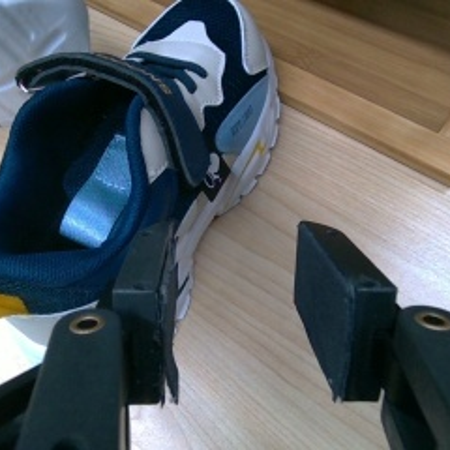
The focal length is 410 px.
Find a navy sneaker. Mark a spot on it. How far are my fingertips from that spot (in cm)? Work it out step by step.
Where the fingertips would meet: pixel (235, 248), depth ~ 11.2 cm
Navy sneaker: pixel (141, 139), depth ~ 14.3 cm
Ahead = object depth - fingertip depth = 14.3 - 11.2 = 3.1 cm
Right of the fingertips ~ -3.1 cm
Down from the fingertips ~ -3.6 cm
Distance = sqrt(ahead**2 + right**2 + down**2) = sqrt(3.1**2 + (-3.1)**2 + (-3.6)**2) = 5.7 cm
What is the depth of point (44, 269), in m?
0.124
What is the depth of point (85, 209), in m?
0.169
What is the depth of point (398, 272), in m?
0.201
